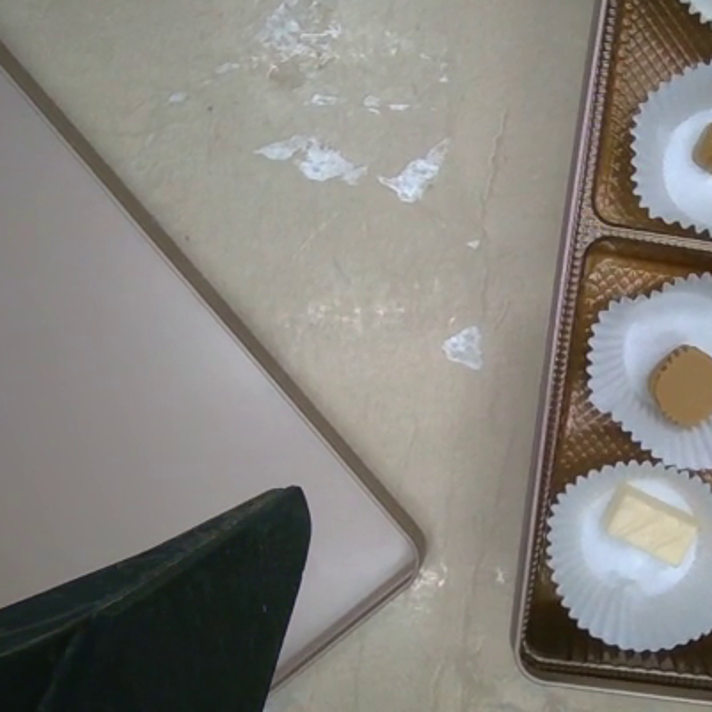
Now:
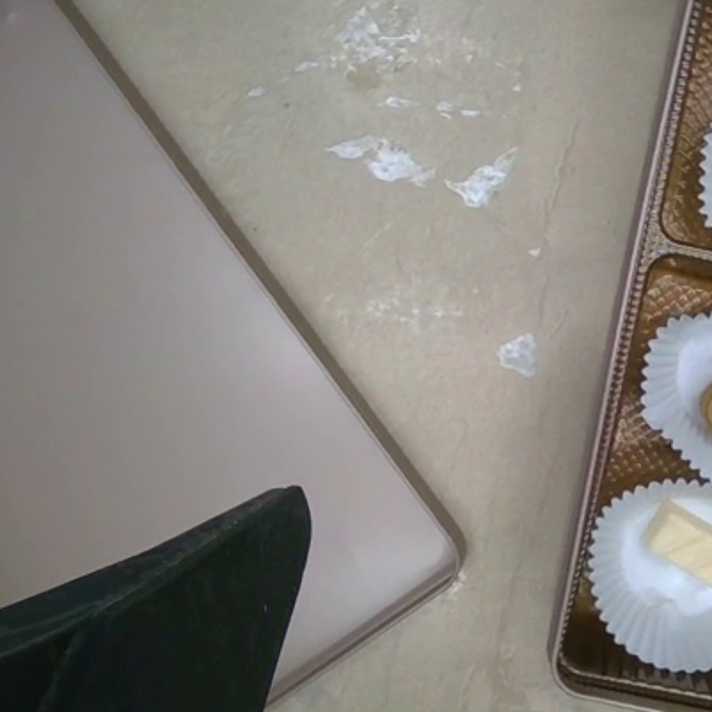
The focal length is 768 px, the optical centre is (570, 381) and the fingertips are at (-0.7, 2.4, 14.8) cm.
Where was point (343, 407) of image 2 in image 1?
[291, 414]
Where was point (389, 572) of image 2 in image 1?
[350, 574]
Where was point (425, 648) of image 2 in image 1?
[391, 648]
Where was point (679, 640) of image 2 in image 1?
[642, 620]
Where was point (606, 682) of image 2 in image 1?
[572, 667]
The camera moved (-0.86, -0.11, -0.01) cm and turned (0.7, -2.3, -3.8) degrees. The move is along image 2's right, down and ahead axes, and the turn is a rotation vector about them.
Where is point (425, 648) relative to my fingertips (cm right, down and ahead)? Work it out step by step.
Same point in image 1: (391, 648)
Lens distortion: small
With the camera's turn undone = (391, 648) rotated by (-0.7, 2.3, 3.8) degrees = (405, 645)
Parallax in x = 405 - 425 = -20 px
Pixels from centre = 405 - 570 = -165 px
Depth = (focal length * move right - pixels from centre * move ahead) / parallax = (768 * (-0.86) - (-165) * (-0.01)) / (-20) = (-660.48 - 1.65) / (-20) = -662.13 / (-20) = 33.1 cm
Right of the camera = (x - centre x) * depth / focal length = (425 - 570) * 33.1 / 768 = -6.2 cm
Down from the camera = (y - centre y) * depth / focal length = (648 - 381) * 33.1 / 768 = 11.5 cm
Offset = (right, down, depth) - fingertips = (-6.2, 11.5, 33.1) - (-0.7, 2.4, 14.8) = (-5.5, 9.1, 18.3) cm
Between the fingers? no
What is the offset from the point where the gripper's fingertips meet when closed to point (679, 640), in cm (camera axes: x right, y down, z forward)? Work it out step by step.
Same point in image 1: (642, 620)
Lens distortion: small
With the camera's turn undone = (642, 620) rotated by (-0.7, 2.3, 3.8) degrees = (657, 637)
Parallax in x = 657 - 679 = -22 px
Pixels from centre = 657 - 570 = 87 px
Depth = (focal length * move right - pixels from centre * move ahead) / parallax = (768 * (-0.86) - 87 * (-0.01)) / (-22) = (-660.48 - (-0.87)) / (-22) = -659.61 / (-22) = 30.0 cm
Right of the camera = (x - centre x) * depth / focal length = (679 - 570) * 30.0 / 768 = 4.3 cm
Down from the camera = (y - centre y) * depth / focal length = (640 - 381) * 30.0 / 768 = 10.1 cm
Offset = (right, down, depth) - fingertips = (4.3, 10.1, 30.0) - (-0.7, 2.4, 14.8) = (5.0, 7.7, 15.2) cm
Between the fingers? no
